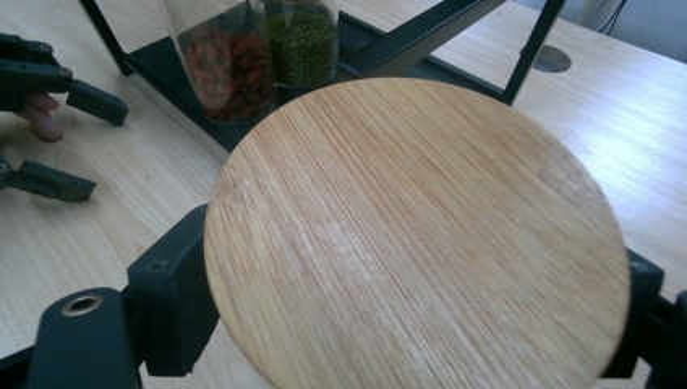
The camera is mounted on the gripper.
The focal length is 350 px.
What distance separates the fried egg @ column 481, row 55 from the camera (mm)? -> can't see any fried egg
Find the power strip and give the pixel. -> not in this picture
